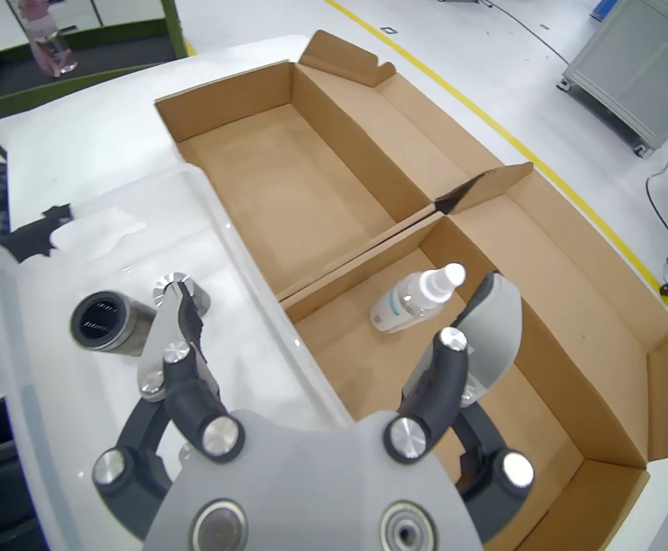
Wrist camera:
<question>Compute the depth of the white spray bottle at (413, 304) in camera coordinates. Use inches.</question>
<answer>Close to 7.7 inches.</answer>
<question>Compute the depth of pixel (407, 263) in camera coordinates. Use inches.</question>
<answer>Close to 12.5 inches.</answer>
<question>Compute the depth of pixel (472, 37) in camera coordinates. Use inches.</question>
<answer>Close to 80.7 inches.</answer>
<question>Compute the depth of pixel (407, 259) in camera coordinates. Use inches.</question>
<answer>Close to 12.6 inches.</answer>
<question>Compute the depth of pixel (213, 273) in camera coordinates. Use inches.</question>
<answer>Close to 11.6 inches.</answer>
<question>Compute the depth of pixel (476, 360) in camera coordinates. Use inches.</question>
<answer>Close to 3.3 inches.</answer>
